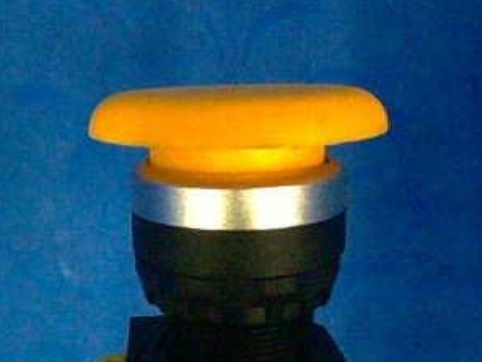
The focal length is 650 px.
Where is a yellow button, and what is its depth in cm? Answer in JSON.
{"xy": [261, 128], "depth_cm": 7.5}
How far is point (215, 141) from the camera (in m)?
0.075
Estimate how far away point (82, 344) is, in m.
0.206
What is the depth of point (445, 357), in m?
0.218
